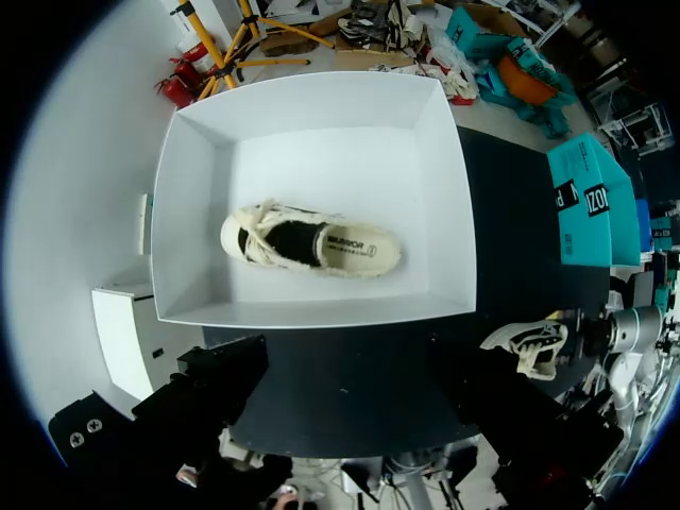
more distant: the point at (305, 222) or the point at (470, 262):
the point at (305, 222)
more distant: the point at (410, 207) or the point at (459, 198):
the point at (410, 207)
depth to the point at (360, 259):
312 millimetres
lens-to-point at (380, 206) distance:
341 millimetres
the point at (497, 188) distance from lens:
348 millimetres
line length the point at (360, 259) to the point at (470, 262):
150 millimetres
direct distance the point at (410, 207)–the point at (459, 198):
123 millimetres
